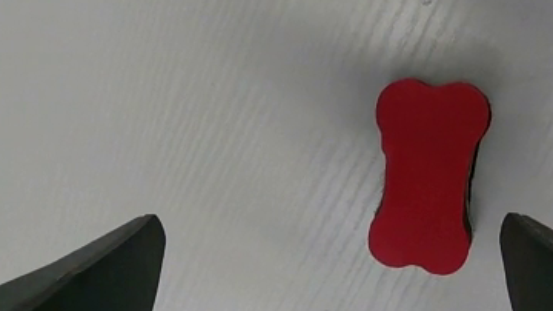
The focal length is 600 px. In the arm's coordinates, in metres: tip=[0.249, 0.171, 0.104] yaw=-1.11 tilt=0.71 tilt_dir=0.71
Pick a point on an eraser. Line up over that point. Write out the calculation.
Eraser: pixel (427, 176)
Going straight down, the gripper lands at: (382, 158)
Error right in the picture ≈ 0.019 m
Error up in the picture ≈ -0.003 m
Picture right, in the arm's axes = (cos(yaw), sin(yaw)) = (cos(-1.11), sin(-1.11)) = (0.445, -0.896)
Picture up, in the arm's axes = (-sin(yaw), cos(yaw)) = (0.896, 0.445)
Move = error right × picture right + error up × picture up = 0.019 × (0.445, -0.896) + (-0.003) × (0.896, 0.445) = (0.006, -0.018) m
Target = tip + move = (0.249, 0.171) + (0.006, -0.018) = (0.255, 0.153) m
Distance to move = √(0.006² + (-0.018)²) = 0.019 m
Lined up before the move (within 0.02 m)? 0.019 < 0.02, so yes
